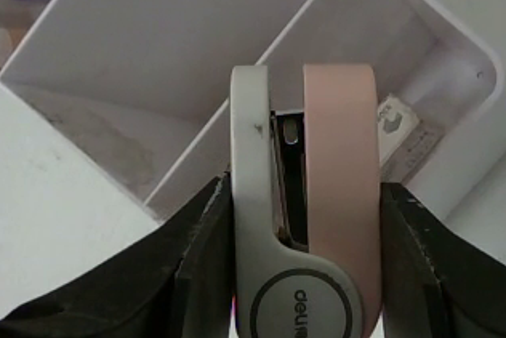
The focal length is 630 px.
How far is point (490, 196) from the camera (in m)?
0.223
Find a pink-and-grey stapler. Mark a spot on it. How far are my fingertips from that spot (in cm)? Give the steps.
Where the fingertips would meet: at (306, 196), depth ≈ 14.9 cm
Pink-and-grey stapler: at (335, 151), depth ≈ 12.8 cm
Ahead = object depth - fingertip depth = 12.8 - 14.9 = -2.1 cm
Right of the fingertips ≈ 0.6 cm
Down from the fingertips ≈ -1.2 cm
Total distance = √(ahead² + right² + down²) = √((-2.1)² + 0.6² + (-1.2)²) = 2.5 cm
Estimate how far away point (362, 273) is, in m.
0.127
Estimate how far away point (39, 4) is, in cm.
20.4
